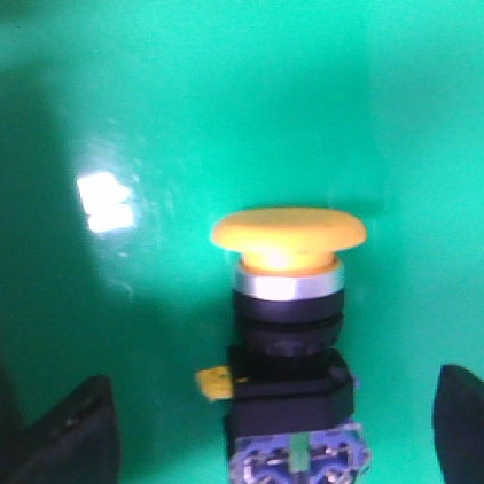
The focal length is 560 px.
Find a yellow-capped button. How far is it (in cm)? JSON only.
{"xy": [291, 241], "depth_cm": 13.2}
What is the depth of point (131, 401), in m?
0.165
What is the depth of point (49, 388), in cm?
16.1
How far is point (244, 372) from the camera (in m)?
0.142
